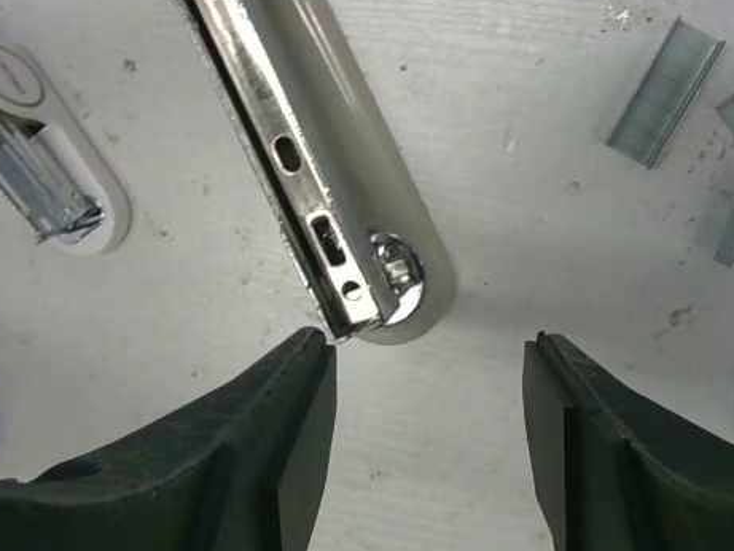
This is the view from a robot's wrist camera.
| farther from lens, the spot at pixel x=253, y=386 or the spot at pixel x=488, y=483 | The spot at pixel x=488, y=483. |
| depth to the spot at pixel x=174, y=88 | 20.5 cm. |
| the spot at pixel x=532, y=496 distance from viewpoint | 20.9 cm. |
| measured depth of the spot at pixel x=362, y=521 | 23.0 cm. |
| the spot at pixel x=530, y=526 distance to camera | 21.3 cm. |
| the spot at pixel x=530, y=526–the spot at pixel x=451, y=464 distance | 3.2 cm. |
